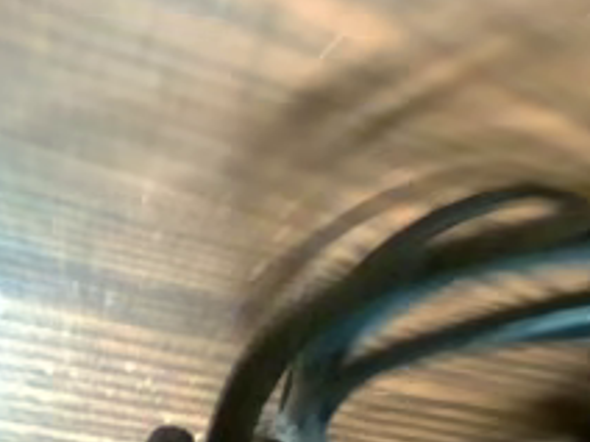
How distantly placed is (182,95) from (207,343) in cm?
5.9

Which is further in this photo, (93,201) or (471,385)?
(471,385)

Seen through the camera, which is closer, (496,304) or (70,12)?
(70,12)

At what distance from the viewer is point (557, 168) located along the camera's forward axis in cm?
21.3

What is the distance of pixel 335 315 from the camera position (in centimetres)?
21.1

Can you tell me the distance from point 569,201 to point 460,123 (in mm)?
39

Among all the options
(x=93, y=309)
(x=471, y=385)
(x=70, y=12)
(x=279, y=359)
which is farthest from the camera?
(x=471, y=385)

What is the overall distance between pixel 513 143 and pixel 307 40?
58mm

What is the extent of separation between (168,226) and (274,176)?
24mm

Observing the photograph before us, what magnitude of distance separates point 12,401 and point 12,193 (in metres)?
0.05

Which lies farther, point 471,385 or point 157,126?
point 471,385

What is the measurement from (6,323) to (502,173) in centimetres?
11.3

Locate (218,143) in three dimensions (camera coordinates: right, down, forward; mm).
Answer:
(-15, -16, 180)

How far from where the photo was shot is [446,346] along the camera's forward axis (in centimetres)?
22.9

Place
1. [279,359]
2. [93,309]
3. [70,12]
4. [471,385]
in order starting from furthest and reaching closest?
1. [471,385]
2. [279,359]
3. [93,309]
4. [70,12]

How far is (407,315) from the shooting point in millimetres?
219

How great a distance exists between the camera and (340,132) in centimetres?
18.8

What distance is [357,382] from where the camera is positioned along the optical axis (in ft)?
0.74

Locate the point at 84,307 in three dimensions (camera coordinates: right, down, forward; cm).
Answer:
(-4.4, 1.8, 18.6)

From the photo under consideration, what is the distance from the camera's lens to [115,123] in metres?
0.17

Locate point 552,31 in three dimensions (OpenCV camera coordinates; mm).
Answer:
(55, -41, 195)

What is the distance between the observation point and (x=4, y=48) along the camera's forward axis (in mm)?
156

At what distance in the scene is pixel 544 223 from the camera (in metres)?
0.22
